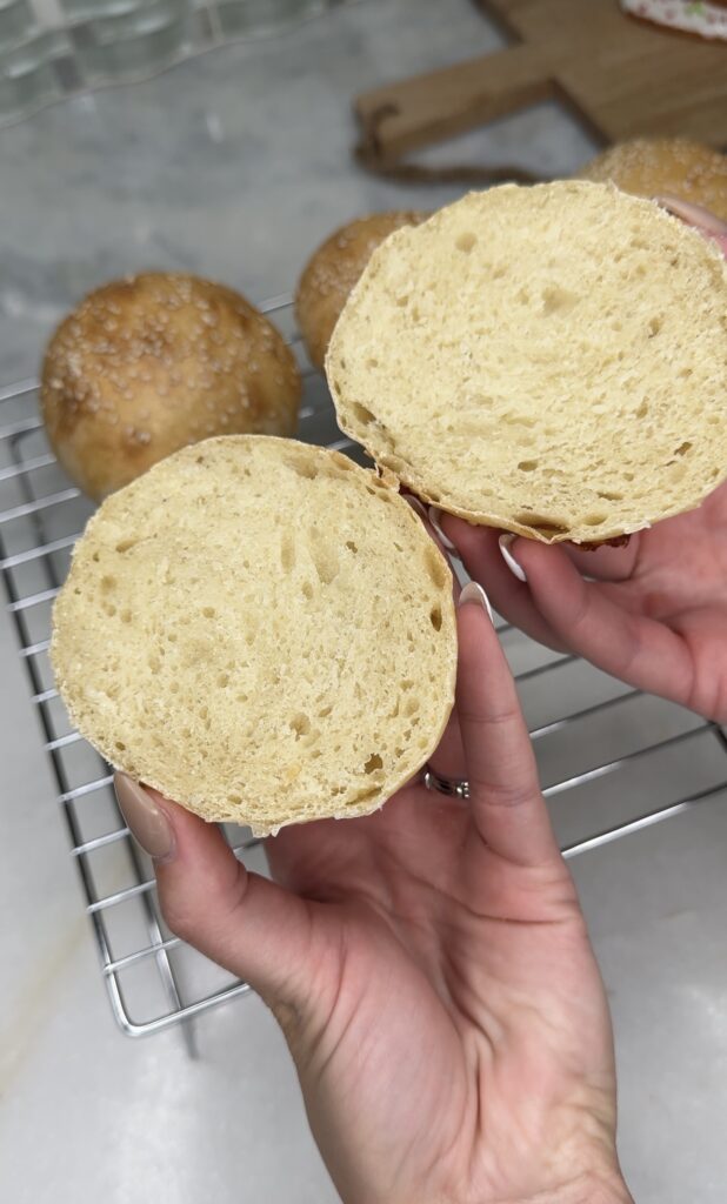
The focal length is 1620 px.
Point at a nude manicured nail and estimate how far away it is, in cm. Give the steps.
Pixel: (145, 817)
Opposite edges: (117, 773), (168, 860)
Apparent span = √((168 - 117)² + (860 - 773)²) = 101 px
True span ≈ 2.6 cm
Distance = focal length × true span / apparent span = 1620 × 2.6 / 101 = 41.7 cm
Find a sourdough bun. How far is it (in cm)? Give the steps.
Pixel: (260, 635)
Opposite edges: (75, 555), (448, 714)
Apparent span = √((448 - 75)² + (714 - 555)²) = 405 px
True span ≈ 10.8 cm
Distance = focal length × true span / apparent span = 1620 × 10.8 / 405 = 43.2 cm
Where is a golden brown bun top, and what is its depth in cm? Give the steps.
Pixel: (160, 376)
Opposite edges: (45, 409), (282, 340)
Apparent span = √((282 - 45)² + (409 - 340)²) = 247 px
True span ≈ 8.5 cm
Distance = focal length × true span / apparent span = 1620 × 8.5 / 247 = 55.7 cm
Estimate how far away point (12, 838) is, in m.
0.567
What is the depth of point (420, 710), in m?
0.421
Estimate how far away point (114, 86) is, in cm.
74.3
